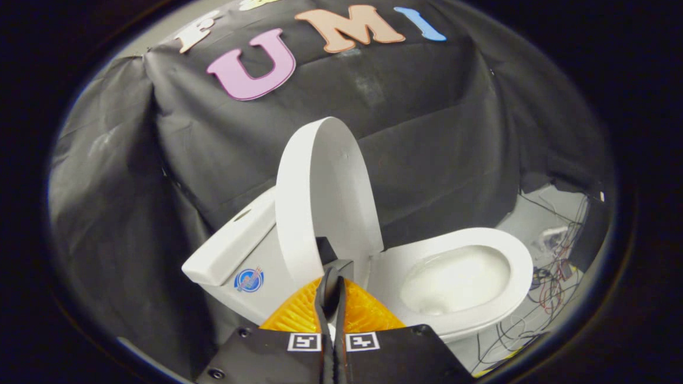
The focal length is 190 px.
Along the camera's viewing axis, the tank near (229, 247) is 21 cm out.
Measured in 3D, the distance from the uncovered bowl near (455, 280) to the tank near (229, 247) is 49 cm.
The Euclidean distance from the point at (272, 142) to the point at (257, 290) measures 51 cm.
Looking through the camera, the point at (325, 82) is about 54 cm away.
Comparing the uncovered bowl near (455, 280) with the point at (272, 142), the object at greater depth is the point at (272, 142).
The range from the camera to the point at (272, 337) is 5 cm.
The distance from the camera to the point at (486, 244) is 33 cm.
